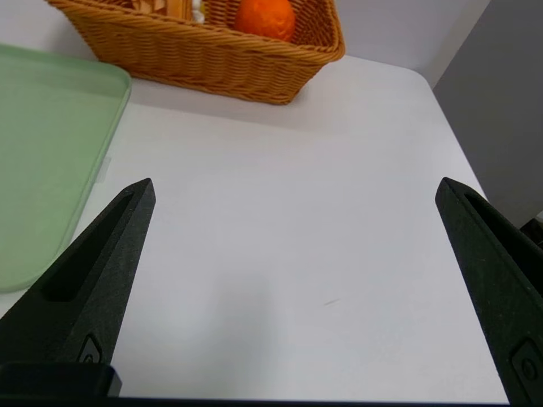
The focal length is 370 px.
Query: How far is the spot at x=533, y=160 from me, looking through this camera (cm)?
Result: 72.8 centimetres
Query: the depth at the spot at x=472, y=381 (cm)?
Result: 26.7 centimetres
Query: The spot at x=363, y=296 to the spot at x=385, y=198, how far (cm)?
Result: 12.0 centimetres
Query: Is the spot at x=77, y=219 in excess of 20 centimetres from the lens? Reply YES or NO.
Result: YES
